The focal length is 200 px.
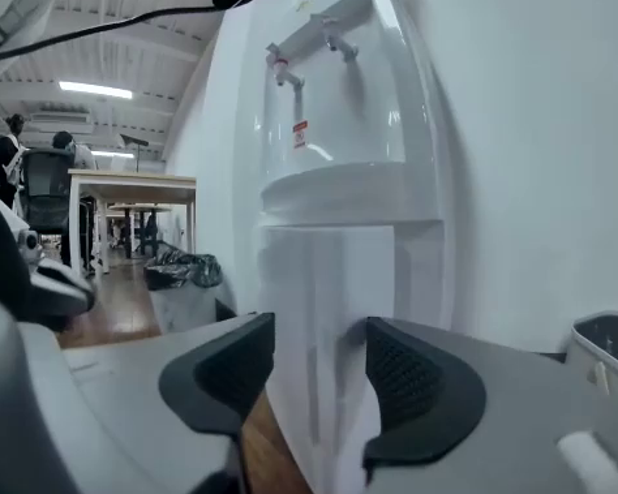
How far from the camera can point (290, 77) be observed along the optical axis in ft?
0.840

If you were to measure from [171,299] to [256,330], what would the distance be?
592 millimetres

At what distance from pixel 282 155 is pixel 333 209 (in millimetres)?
172

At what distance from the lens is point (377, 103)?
0.618 ft

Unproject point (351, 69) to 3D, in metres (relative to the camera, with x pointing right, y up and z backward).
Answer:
(0.056, 0.246, -0.207)

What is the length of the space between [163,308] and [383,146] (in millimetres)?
684

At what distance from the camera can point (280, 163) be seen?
326 mm

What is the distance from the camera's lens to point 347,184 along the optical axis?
0.655 ft

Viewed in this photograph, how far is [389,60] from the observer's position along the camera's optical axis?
0.162m

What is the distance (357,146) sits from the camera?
0.220 metres

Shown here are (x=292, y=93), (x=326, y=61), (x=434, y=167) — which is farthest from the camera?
(x=292, y=93)

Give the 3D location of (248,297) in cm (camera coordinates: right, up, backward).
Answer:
(-21.0, -17.8, -67.0)

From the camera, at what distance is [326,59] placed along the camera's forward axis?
9.10 inches

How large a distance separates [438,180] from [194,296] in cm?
65.3

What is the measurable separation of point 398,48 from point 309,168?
202 mm

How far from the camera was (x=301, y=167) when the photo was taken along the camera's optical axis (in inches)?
11.66

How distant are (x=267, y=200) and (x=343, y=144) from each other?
0.139m

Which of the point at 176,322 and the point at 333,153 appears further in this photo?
the point at 176,322

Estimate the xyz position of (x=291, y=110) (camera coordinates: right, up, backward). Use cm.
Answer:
(-3.4, 23.8, -29.6)

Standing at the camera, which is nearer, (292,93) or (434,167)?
(434,167)

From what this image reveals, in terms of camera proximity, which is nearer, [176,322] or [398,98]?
[398,98]

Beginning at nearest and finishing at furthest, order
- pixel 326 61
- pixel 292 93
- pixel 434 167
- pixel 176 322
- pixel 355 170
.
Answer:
pixel 434 167, pixel 355 170, pixel 326 61, pixel 292 93, pixel 176 322

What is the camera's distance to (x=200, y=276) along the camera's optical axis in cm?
50.5
